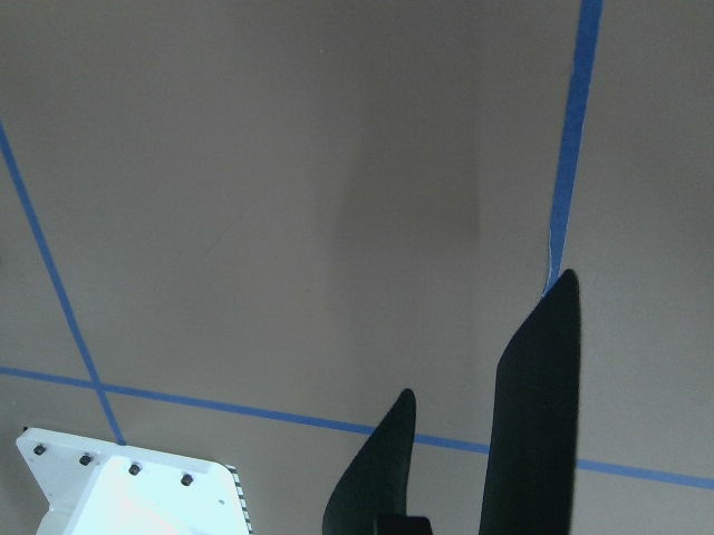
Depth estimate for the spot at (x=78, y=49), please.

Looks like 32.4 cm.

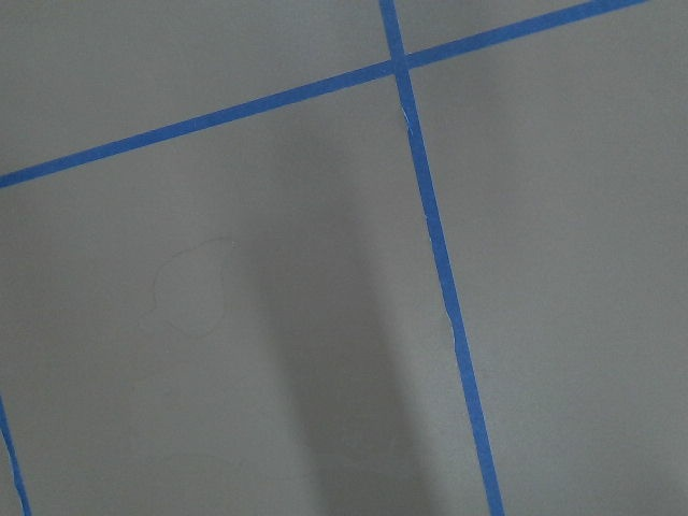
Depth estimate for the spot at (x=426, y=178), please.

Looks like 35.6 cm.

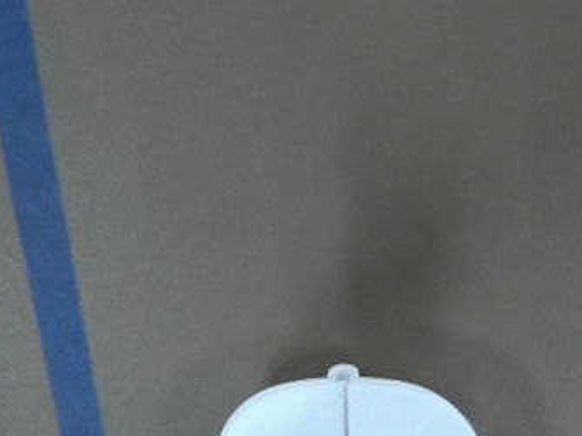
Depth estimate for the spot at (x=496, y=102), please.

Looks like 14.7 cm.

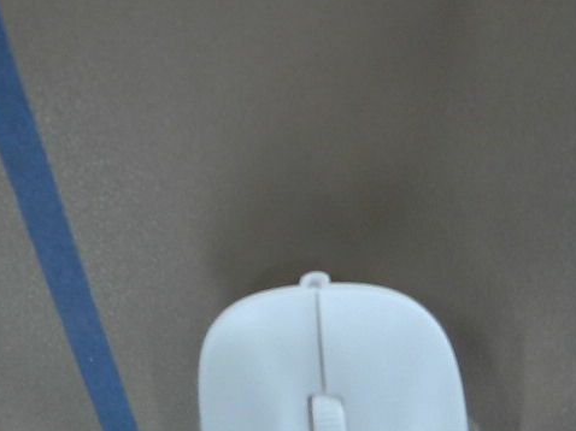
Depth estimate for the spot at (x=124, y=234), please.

Looks like 12.9 cm.

